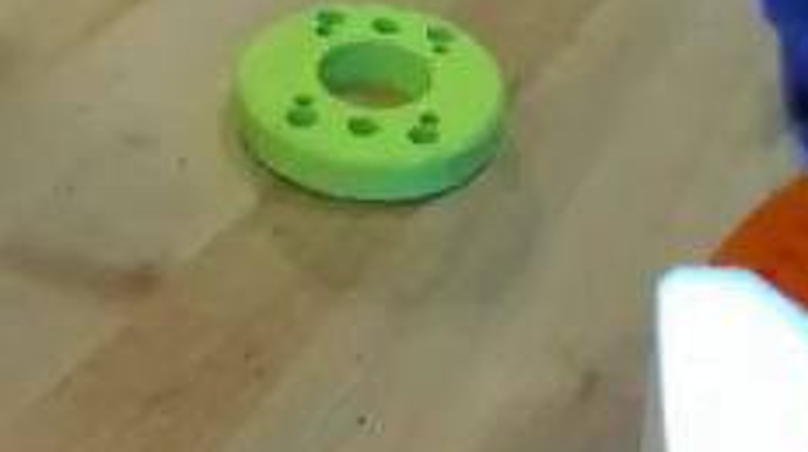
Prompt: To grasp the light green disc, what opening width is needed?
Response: 8.7cm wide.

